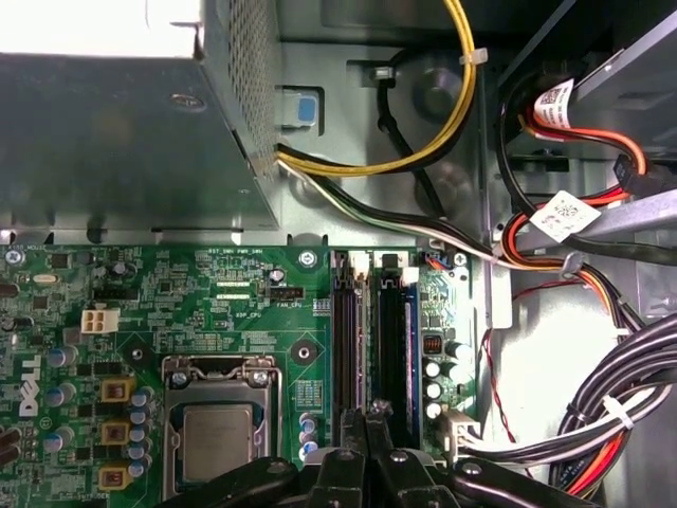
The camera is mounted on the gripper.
Check whether the spot at (628, 338) lies at a greater depth than the CPU socket at pixel (217, 436).
A. No B. Yes
Answer: A
What's the depth to the motherboard at pixel (223, 287)?
A. 0.29 m B. 0.19 m
Answer: B
Checking: how far is the spot at (65, 150) from my camera right now?
A. 0.09 m B. 0.35 m C. 0.18 m D. 0.05 m
Answer: A
depth check: the spot at (351, 129) beyond the spot at (154, 429)?
A. No B. Yes
Answer: B
i need the depth for the spot at (532, 158)
A. 0.15 m B. 0.21 m
Answer: B
Camera-to-spot at (485, 26) range?
A. 0.20 m B. 0.14 m
Answer: A
